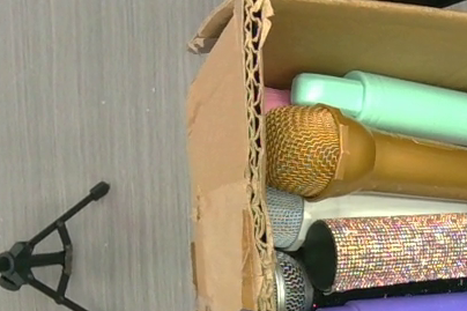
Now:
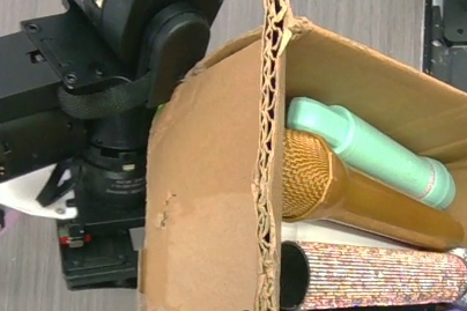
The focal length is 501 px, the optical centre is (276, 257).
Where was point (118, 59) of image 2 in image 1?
moved
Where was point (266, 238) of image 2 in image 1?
moved
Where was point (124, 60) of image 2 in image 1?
moved
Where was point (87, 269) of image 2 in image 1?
moved
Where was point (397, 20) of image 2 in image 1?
out of view
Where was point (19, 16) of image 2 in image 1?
out of view
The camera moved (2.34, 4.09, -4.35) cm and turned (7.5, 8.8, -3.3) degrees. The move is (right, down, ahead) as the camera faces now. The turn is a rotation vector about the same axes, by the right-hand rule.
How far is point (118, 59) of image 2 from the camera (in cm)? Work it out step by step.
Match in image 1: it moved, so can't triangulate
Estimated depth ≈ 24.5 cm
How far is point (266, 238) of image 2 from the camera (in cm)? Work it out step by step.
Match in image 1: it moved, so can't triangulate
Estimated depth ≈ 12.9 cm
